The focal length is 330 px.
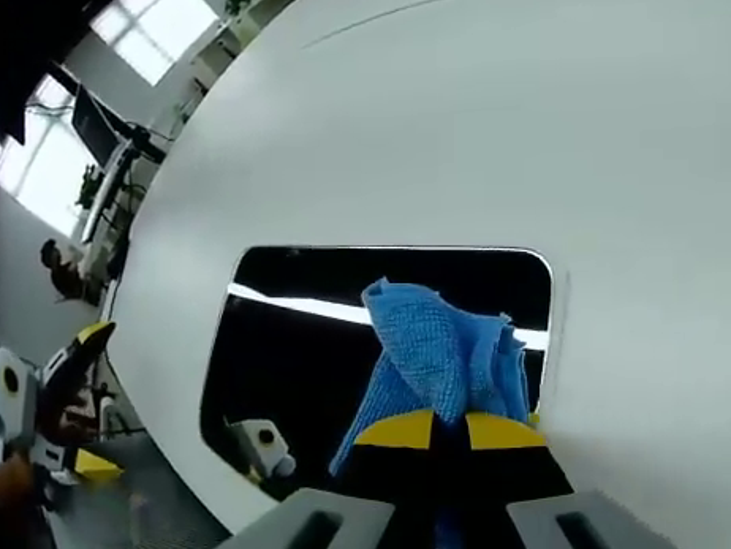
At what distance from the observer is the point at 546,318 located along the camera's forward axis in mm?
120

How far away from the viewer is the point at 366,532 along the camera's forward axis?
51 millimetres

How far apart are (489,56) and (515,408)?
24.8cm

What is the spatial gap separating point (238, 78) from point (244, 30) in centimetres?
328.6

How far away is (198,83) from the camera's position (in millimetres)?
3720

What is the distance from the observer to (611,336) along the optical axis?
0.106m

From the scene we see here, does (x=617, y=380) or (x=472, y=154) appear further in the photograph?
(x=472, y=154)

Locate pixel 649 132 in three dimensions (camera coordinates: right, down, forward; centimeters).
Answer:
(15.1, -7.9, 12.0)

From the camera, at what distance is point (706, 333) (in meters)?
0.080

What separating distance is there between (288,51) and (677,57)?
0.568 m

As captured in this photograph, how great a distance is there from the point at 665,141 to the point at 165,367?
0.447 m

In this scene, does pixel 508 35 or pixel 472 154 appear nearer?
pixel 472 154

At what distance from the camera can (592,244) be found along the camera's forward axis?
0.404 feet

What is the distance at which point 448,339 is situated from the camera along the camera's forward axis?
0.107 m

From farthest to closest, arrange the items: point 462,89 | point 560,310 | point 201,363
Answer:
point 201,363
point 462,89
point 560,310

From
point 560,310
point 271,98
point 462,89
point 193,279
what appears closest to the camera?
point 560,310

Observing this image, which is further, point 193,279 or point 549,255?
point 193,279

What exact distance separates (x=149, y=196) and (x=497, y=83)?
721mm

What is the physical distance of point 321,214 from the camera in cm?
22.9

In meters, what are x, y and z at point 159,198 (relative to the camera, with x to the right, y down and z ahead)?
(-0.411, -0.139, 0.548)

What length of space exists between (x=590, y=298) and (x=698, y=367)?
60 millimetres

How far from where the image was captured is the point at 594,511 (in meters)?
0.044

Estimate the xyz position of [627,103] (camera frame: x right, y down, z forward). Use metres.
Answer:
(0.149, -0.103, 0.132)
